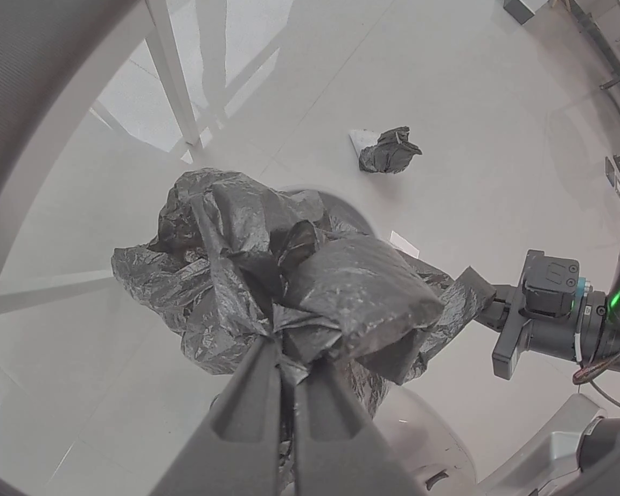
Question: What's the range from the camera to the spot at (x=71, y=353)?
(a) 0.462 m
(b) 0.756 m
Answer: (a)

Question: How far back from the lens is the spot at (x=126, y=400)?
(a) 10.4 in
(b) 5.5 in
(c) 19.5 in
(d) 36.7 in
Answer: (c)

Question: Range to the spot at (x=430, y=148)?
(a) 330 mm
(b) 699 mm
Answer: (b)

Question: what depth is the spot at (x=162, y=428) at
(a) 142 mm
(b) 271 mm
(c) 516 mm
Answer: (c)

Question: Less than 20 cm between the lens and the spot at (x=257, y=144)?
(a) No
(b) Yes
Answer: (a)

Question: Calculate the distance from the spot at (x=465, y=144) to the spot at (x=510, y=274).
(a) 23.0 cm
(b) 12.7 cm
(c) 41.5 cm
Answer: (c)

